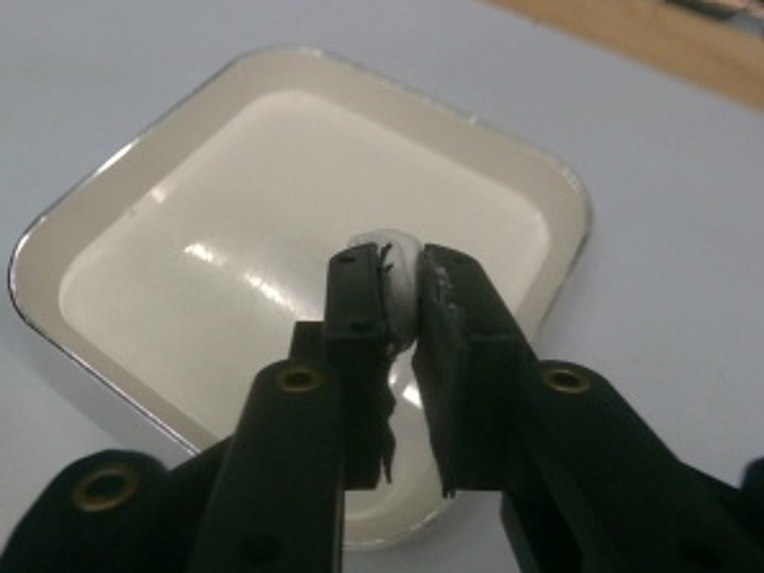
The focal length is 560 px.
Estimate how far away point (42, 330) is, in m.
0.16
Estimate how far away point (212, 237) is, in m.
0.20
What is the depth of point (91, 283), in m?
0.19
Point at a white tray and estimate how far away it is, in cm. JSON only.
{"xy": [304, 155], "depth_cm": 22.0}
